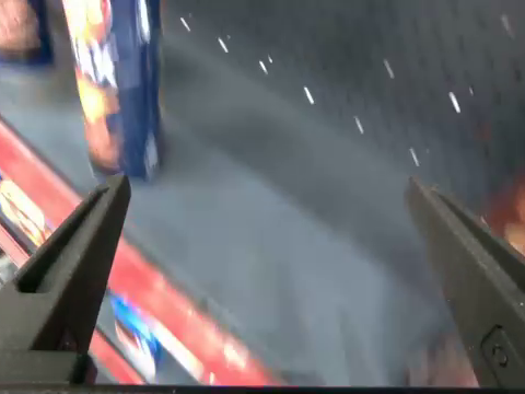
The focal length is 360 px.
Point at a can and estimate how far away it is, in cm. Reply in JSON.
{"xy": [113, 25], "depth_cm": 23.3}
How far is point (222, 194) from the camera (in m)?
0.362
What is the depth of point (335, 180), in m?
0.409
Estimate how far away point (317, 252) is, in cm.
33.6
